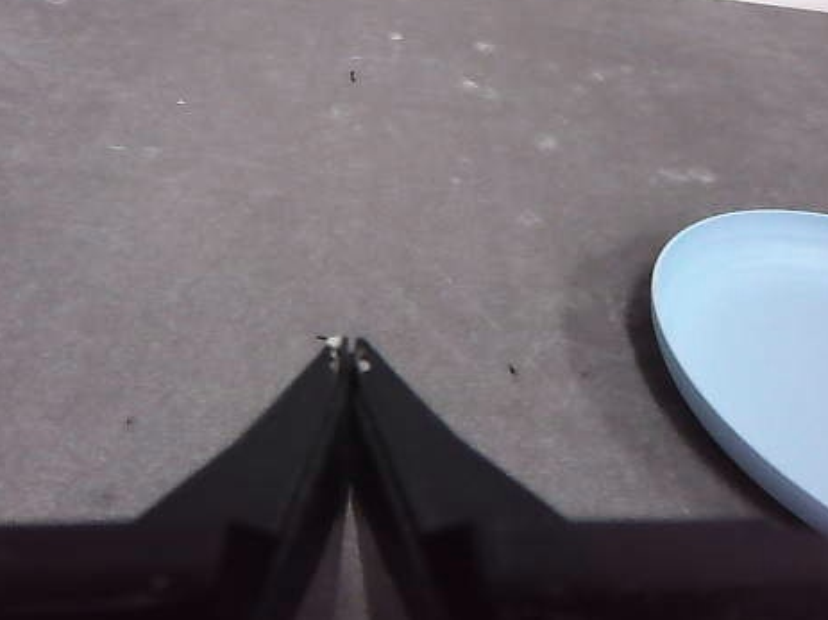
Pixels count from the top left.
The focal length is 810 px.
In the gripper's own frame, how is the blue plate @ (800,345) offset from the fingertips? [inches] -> 7.3 in right, 4.0 in down, 7.1 in forward
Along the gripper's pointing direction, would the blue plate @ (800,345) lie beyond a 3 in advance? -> Yep
